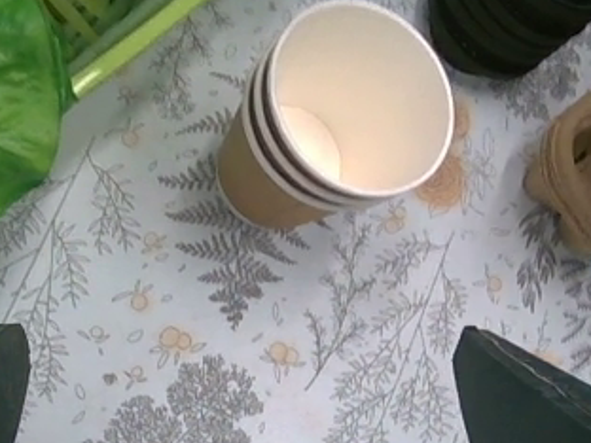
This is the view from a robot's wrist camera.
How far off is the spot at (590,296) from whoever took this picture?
49.0 cm

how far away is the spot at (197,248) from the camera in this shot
39.6 cm

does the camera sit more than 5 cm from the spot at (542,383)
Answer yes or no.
yes

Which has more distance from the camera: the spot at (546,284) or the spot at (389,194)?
the spot at (546,284)

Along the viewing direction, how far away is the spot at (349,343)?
41.6 cm

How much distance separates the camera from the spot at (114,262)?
37.7 cm

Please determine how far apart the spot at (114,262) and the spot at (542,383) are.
29.6 cm

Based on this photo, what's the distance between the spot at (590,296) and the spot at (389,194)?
24.3 cm

